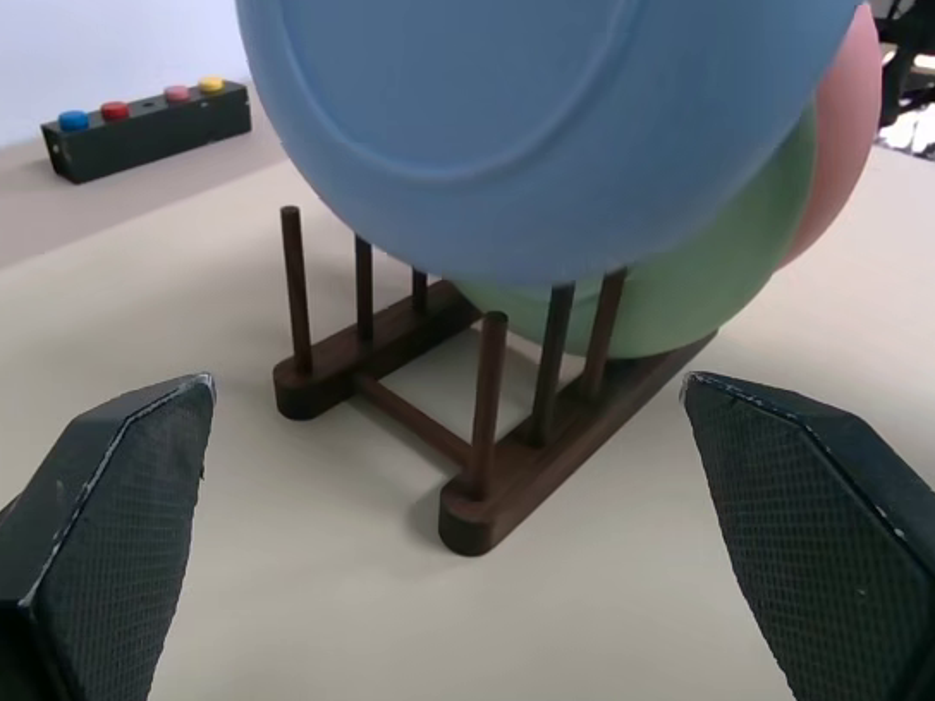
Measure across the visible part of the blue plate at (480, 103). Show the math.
Real size ≈ 16.3 cm
Opposite edges: (263, 103), (805, 103)
Size in the image = 805 - 263 = 542 px
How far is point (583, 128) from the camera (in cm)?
16.1
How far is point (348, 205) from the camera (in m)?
0.228
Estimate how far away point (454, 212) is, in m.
0.199
